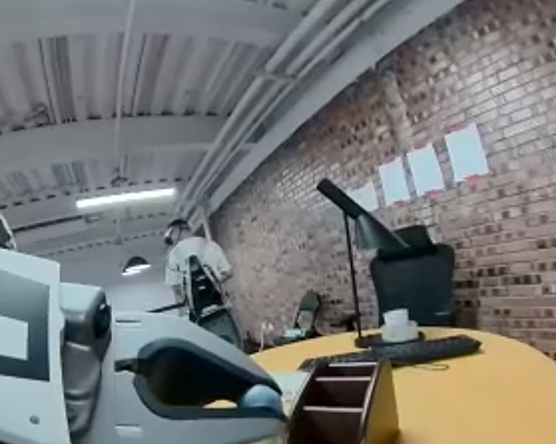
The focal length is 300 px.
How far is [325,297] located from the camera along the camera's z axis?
2.839 metres

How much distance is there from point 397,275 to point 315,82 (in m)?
1.908

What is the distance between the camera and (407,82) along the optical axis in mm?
1940

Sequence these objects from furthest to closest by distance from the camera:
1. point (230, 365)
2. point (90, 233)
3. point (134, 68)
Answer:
point (90, 233), point (134, 68), point (230, 365)

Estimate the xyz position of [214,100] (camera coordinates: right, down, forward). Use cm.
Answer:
(-67.8, -132.1, 328.5)

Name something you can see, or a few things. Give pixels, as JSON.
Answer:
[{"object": "organizer", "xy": [345, 403]}]

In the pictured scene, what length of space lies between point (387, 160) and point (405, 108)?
0.375 meters

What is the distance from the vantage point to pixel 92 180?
413.0 centimetres

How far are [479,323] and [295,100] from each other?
249.6 centimetres

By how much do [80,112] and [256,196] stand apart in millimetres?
2128

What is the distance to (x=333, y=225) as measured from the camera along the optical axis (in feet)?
8.775

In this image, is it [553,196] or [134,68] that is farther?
[134,68]

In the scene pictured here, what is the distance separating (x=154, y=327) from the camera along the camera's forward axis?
168 millimetres

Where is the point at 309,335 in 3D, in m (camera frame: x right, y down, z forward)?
(0.297, 1.051, 2.652)

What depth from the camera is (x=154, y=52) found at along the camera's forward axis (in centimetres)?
238.5

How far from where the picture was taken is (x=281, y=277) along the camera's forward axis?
3494 mm

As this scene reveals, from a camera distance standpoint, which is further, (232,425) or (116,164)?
(116,164)

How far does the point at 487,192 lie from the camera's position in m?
1.525
